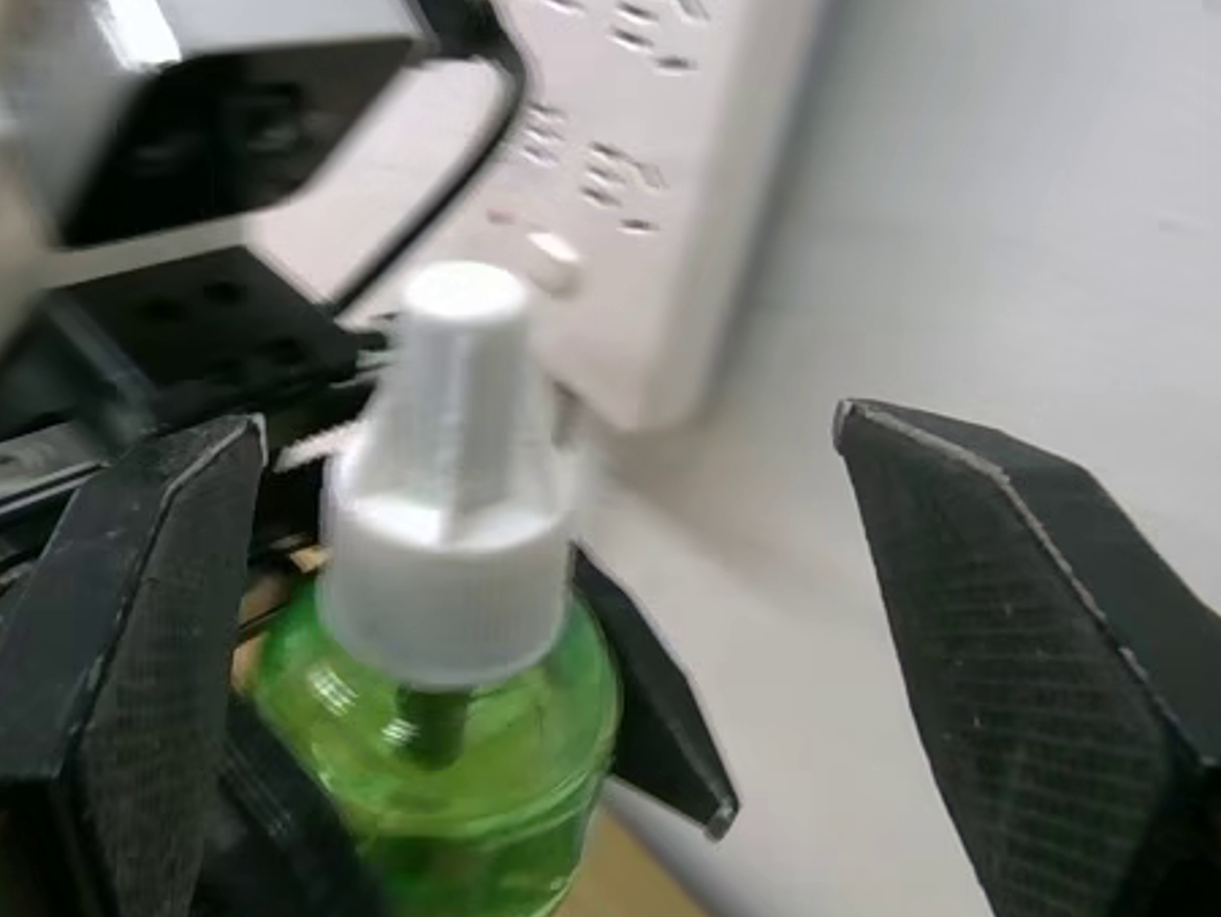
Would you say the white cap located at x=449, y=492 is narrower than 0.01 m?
No

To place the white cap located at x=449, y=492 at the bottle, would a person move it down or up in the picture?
down

